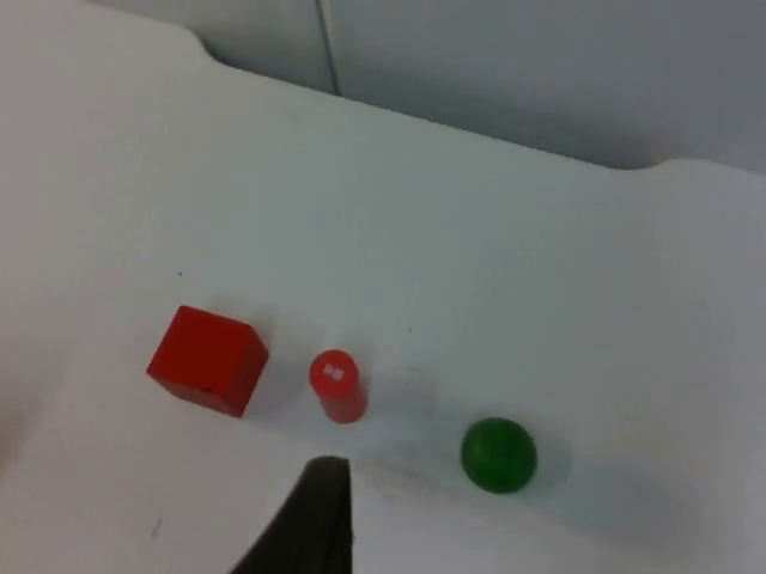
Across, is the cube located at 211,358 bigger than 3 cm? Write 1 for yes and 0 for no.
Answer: 1
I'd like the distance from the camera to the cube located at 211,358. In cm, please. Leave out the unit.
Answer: 44.0
